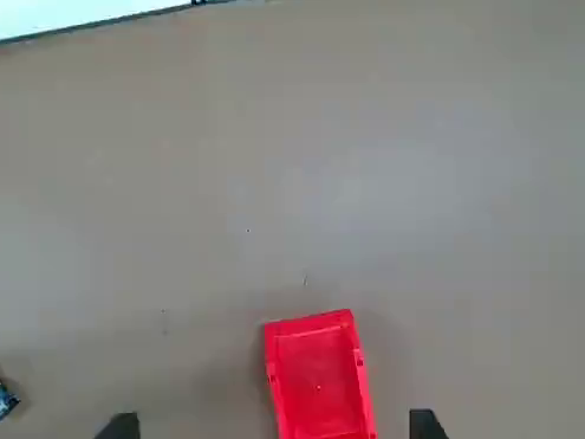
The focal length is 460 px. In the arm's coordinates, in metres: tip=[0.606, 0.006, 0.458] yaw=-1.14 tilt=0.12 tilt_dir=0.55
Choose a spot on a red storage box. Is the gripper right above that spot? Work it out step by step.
Red storage box: pixel (314, 355)
Spot straight below the gripper: (304, 296)
Gap right in the picture ≈ 0.013 m
Gap up in the picture ≈ -0.077 m
Picture right, in the arm's axes = (cos(yaw), sin(yaw)) = (cos(-1.14), sin(-1.14)) = (0.418, -0.909)
Picture up, in the arm's axes = (-sin(yaw), cos(yaw)) = (0.909, 0.418)
Move = gap right × picture right + gap up × picture up = 0.013 × (0.418, -0.909) + (-0.077) × (0.909, 0.418) = (-0.065, -0.044) m
Target = tip + move = (0.606, 0.006) + (-0.065, -0.044) = (0.541, -0.038) m
Distance to move = √((-0.065)² + (-0.044)²) = 0.078 m
Lined up (within 0.02 m)? 0.078 ≥ 0.02, so no
